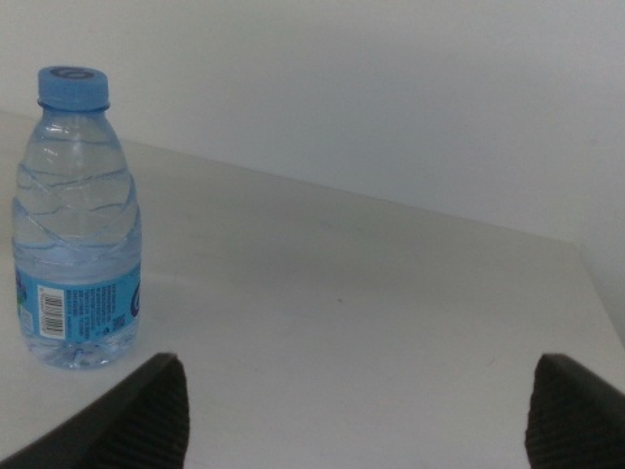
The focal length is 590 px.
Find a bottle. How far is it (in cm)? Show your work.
Location: (76, 203)
Opposite edges: (72, 67), (81, 368)
Apparent size = √((81 − 72)² + (368 − 67)²) = 301 px
Physical size ≈ 16.7 cm
Depth = focal length × physical size ÷ apparent size = 590 × 16.7 ÷ 301 = 32.7 cm
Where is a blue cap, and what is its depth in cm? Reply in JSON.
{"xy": [73, 85], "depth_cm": 28.3}
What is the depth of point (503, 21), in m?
0.56
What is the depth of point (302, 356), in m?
0.39
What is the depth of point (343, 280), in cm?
48.8
